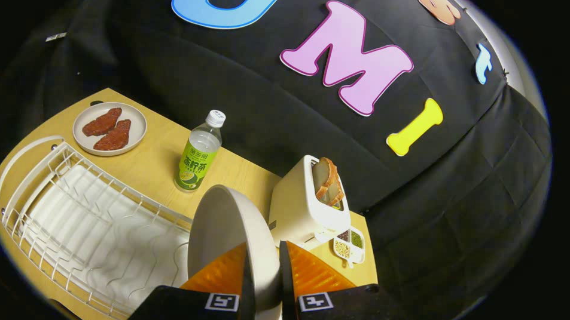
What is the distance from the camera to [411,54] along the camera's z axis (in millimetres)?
430

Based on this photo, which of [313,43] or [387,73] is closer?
[313,43]

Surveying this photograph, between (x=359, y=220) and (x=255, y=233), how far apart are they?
2.116 feet

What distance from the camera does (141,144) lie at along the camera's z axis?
366mm

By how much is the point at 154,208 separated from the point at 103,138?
0.743 ft

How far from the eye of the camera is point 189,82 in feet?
1.52

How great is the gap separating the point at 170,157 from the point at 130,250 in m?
0.26

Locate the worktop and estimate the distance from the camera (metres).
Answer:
(151,163), 0.354 metres

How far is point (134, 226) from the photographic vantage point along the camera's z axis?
0.23 meters

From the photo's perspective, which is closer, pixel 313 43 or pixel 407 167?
pixel 313 43

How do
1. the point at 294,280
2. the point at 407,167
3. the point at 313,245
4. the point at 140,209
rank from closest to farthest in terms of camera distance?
the point at 294,280 < the point at 140,209 < the point at 313,245 < the point at 407,167

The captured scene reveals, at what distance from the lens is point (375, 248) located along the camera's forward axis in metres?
0.85

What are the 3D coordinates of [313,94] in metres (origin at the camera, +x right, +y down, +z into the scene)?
(0.082, -0.213, 0.525)

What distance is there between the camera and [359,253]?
1.648ft

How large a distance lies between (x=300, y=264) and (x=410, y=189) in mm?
969

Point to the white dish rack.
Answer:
(92, 222)

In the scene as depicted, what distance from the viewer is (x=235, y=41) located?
403 millimetres

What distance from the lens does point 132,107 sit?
0.39 meters

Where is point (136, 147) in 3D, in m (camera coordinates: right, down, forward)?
(-0.335, -0.035, 0.352)

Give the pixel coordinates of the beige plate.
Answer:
(229, 228)
